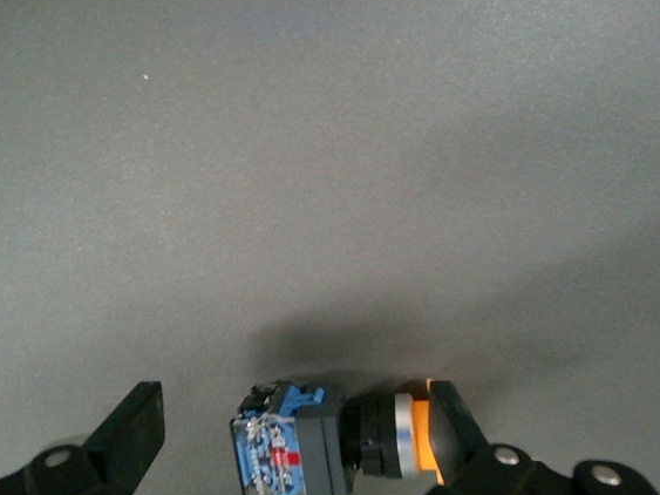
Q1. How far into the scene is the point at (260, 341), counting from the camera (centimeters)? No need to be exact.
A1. 19 cm

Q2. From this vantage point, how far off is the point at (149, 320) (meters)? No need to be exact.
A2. 0.19 m

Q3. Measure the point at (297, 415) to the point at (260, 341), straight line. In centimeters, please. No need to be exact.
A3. 4 cm

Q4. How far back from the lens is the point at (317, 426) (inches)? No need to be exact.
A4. 6 in

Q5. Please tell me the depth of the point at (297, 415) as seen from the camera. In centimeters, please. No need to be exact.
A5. 16 cm

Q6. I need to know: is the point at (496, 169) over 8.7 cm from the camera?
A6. yes

